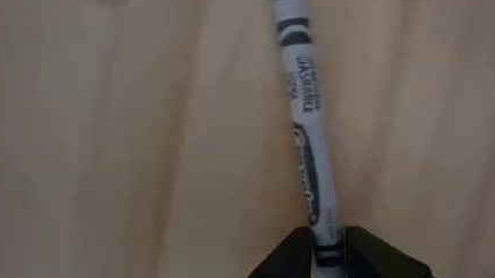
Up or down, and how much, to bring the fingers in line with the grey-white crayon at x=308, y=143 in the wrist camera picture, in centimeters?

up 3.2

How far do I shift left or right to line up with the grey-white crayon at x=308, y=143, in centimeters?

left 0.8

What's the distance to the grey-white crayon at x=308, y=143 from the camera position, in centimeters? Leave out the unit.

9.5

